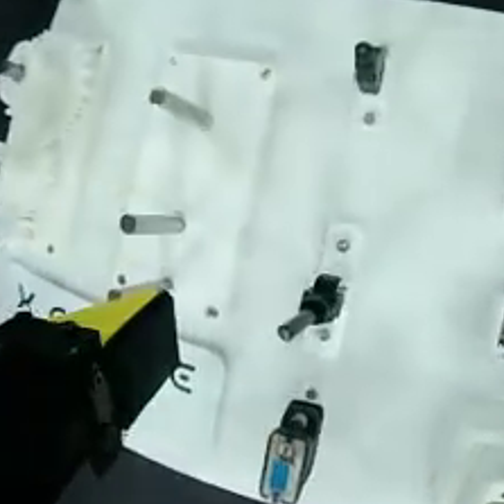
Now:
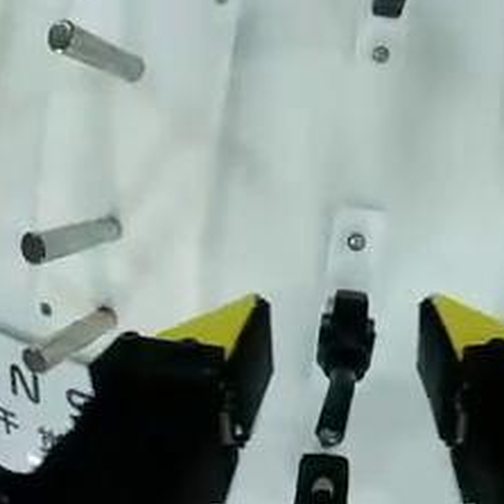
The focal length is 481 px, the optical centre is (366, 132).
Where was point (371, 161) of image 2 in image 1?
[359, 192]
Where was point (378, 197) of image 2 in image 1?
[361, 217]
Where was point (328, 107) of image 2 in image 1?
[333, 153]
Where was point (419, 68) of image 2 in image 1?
[398, 129]
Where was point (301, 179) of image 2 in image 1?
[311, 201]
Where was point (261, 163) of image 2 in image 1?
[285, 189]
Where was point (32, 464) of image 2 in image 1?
hidden
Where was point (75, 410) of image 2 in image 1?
hidden
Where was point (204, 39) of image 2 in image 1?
[252, 102]
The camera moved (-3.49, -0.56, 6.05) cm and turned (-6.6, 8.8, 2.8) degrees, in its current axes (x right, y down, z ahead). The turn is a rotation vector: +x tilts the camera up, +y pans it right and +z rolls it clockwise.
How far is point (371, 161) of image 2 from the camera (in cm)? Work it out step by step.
Match in image 1: (359, 192)
Lens distortion: small
Corrected for the turn = (359, 192) rotated by (6.6, -8.8, -2.8) degrees = (286, 139)
Shift in x = 286 − 371 = -85 px
Pixels from centre = 286 − 366 = -80 px
Depth = (focal length × move right − pixels from centre × move ahead) / shift = (481 × (-3.49) − (-80) × 6.05) / (-85) = (-1678.69 − (-484)) / (-85) = -1194.69 / (-85) = 14.1 cm
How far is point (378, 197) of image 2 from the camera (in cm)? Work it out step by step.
Match in image 1: (361, 217)
Lens distortion: small
Corrected for the turn = (361, 217) rotated by (6.6, -8.8, -2.8) degrees = (290, 163)
Shift in x = 290 − 378 = -88 px
Pixels from centre = 290 − 366 = -76 px
Depth = (focal length × move right − pixels from centre × move ahead) / shift = (481 × (-3.49) − (-76) × 6.05) / (-88) = (-1678.69 − (-459.8)) / (-88) = -1218.89 / (-88) = 13.9 cm
